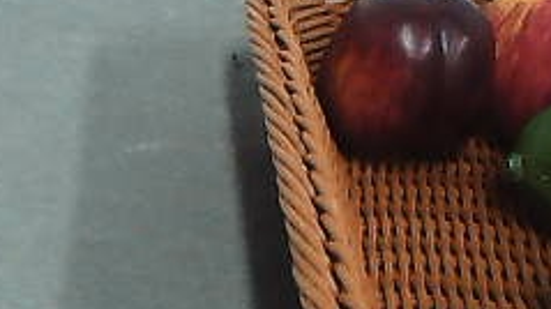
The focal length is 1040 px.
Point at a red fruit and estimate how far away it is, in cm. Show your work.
Pixel: (411, 56)
Edges: (321, 70), (489, 70)
Span in pixels = 489 - 321 = 168 px
Physical span ≈ 6.0 cm
Distance = focal length · physical span / span in pixels = 1040 · 6.0 / 168 = 37.1 cm
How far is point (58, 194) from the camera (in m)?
0.371
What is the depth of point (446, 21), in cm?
37.2
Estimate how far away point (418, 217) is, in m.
0.368
